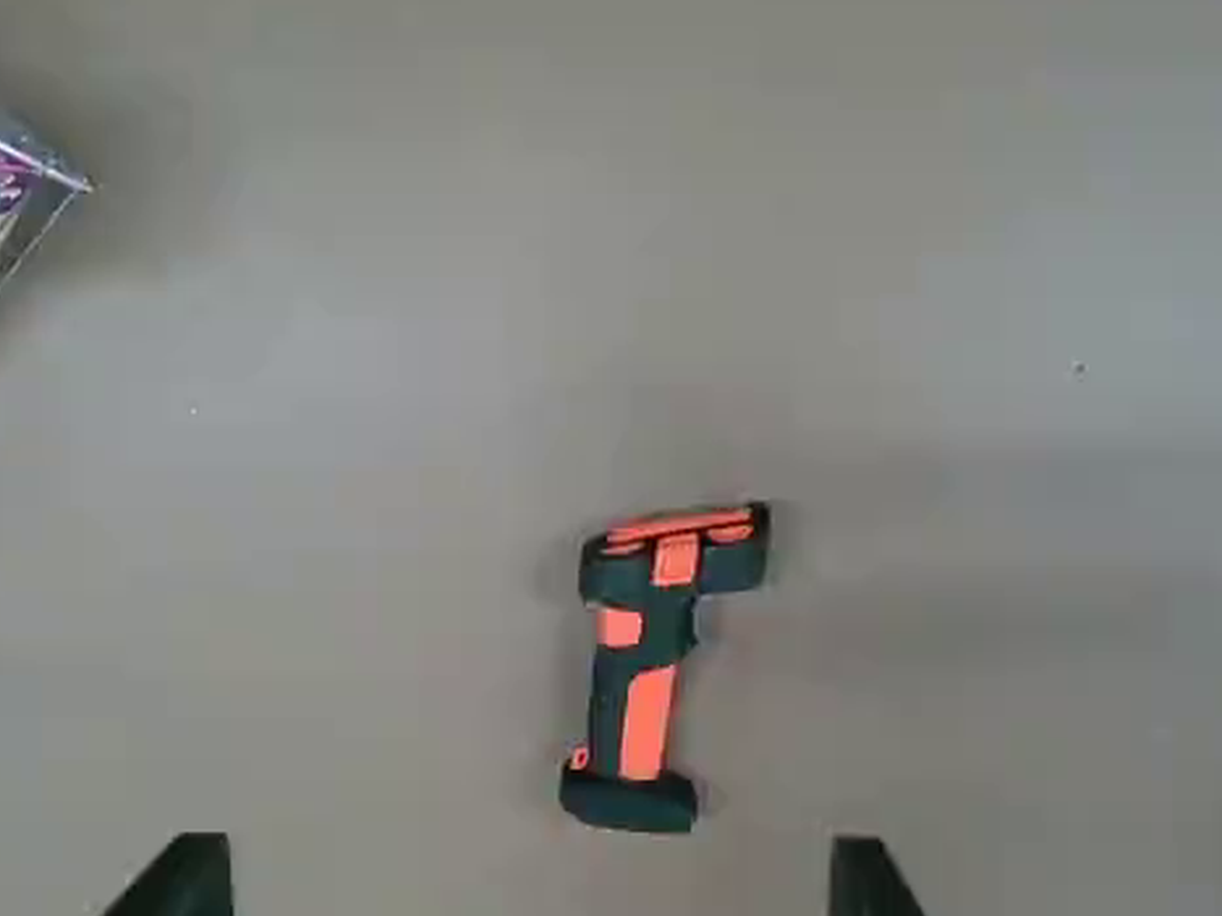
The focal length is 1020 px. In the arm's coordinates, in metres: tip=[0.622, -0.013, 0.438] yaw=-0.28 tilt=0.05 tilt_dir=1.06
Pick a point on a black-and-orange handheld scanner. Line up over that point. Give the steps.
Black-and-orange handheld scanner: pixel (647, 571)
Going straight down, the gripper lands at: (580, 555)
Offset right in the picture ~ 0.035 m
Offset up in the picture ~ -0.007 m
Picture right, in the arm's axes = (cos(yaw), sin(yaw)) = (cos(-0.28), sin(-0.28)) = (0.961, -0.276)
Picture up, in the arm's axes = (-sin(yaw), cos(yaw)) = (0.276, 0.961)
Move = offset right * picture right + offset up * picture up = 0.035 * (0.961, -0.276) + (-0.007) * (0.276, 0.961) = (0.032, -0.016) m
New position = tip + move = (0.622, -0.013) + (0.032, -0.016) = (0.654, -0.029) m
Length of the move = sqrt(0.032**2 + (-0.016)**2) = 0.036 m
Lined up before the move (within 0.02 m)? 0.036 >= 0.02, so no
